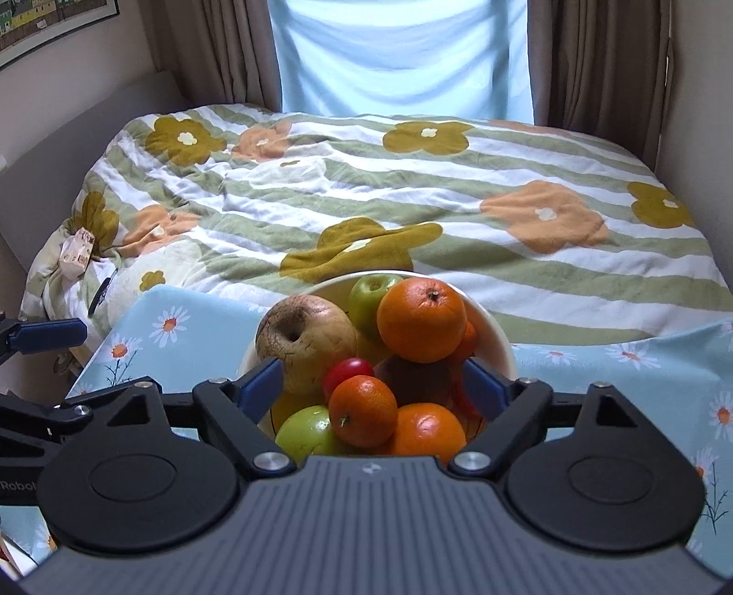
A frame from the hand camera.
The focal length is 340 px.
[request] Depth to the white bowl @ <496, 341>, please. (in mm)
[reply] 233 millimeters
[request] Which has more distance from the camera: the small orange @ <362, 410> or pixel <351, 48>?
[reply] Pixel <351, 48>
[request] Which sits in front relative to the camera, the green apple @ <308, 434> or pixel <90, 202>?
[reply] The green apple @ <308, 434>
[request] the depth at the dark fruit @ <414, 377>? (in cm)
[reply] 21.5 centimeters
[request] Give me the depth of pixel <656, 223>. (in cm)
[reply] 58.9 centimeters
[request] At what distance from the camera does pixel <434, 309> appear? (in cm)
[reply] 20.3 centimeters
